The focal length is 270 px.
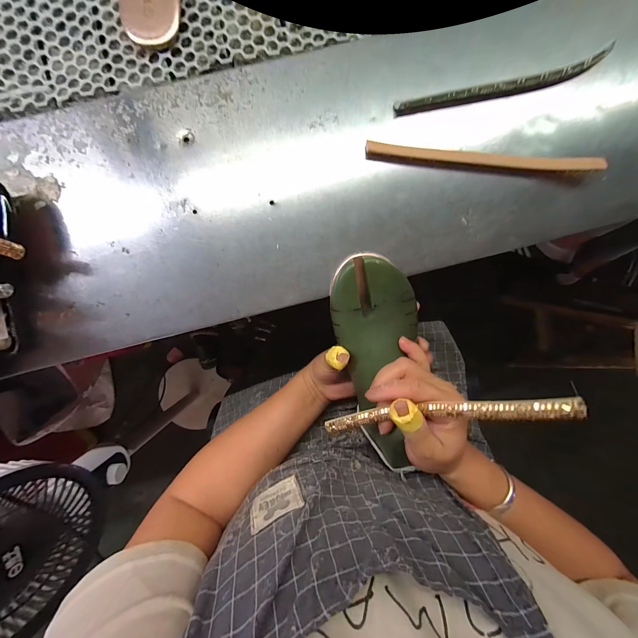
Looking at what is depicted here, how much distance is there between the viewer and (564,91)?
0.898ft

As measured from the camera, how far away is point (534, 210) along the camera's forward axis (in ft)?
0.929

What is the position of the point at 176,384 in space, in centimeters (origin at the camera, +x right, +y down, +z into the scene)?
(-56.0, 25.8, 105.5)

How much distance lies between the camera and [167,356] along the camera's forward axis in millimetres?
1052

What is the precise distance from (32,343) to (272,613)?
12.93 inches

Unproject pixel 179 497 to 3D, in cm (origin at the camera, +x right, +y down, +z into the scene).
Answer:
(-14.6, 18.7, 28.2)

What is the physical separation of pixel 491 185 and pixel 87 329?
1.448 feet

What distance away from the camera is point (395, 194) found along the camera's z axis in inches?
10.83

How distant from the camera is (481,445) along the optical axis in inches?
15.44

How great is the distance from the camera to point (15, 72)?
0.289 meters

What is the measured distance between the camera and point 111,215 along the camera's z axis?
0.266 metres

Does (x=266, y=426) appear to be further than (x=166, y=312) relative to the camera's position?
Yes

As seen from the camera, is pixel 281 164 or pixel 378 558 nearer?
pixel 378 558

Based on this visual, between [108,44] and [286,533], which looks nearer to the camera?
[286,533]

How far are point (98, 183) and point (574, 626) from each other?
0.498 metres

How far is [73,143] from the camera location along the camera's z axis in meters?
0.264

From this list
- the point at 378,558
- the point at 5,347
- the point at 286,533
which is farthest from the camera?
the point at 5,347

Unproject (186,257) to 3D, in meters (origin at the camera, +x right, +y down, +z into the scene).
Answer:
(-0.134, -0.062, 0.272)

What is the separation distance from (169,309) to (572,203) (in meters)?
0.432

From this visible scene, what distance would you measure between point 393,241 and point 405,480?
0.820 ft

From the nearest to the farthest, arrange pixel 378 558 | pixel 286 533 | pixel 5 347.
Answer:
pixel 378 558, pixel 286 533, pixel 5 347

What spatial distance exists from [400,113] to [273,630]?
0.416 meters

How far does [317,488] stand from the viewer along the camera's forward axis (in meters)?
0.235
